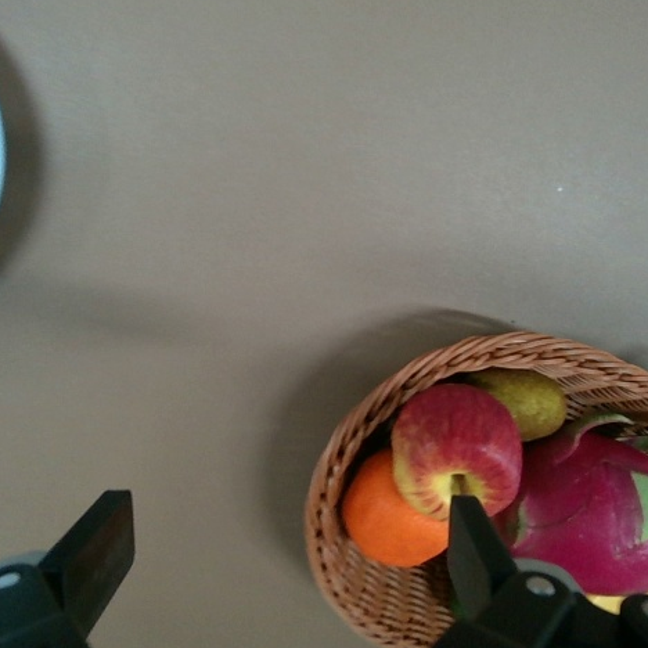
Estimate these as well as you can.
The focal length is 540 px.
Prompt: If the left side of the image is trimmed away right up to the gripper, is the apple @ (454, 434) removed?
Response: No

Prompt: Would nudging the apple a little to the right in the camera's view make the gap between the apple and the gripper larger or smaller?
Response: Larger

